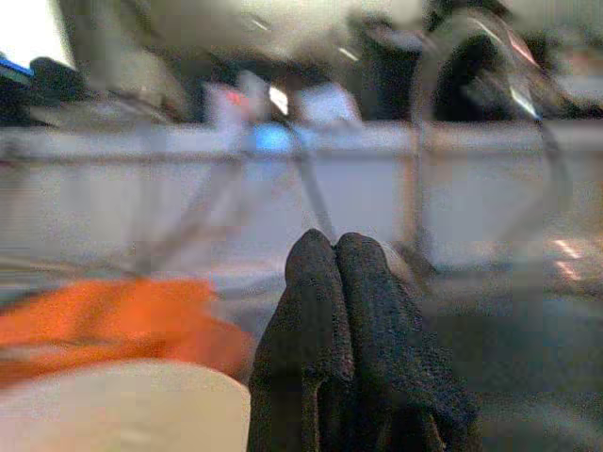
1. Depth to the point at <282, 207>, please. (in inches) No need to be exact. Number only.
21
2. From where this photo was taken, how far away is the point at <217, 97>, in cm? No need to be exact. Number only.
56
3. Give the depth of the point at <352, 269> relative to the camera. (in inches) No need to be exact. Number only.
3
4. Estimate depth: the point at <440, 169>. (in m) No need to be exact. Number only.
0.56
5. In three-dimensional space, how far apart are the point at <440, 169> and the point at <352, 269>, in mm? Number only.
522
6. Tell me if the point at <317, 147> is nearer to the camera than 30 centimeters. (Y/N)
N
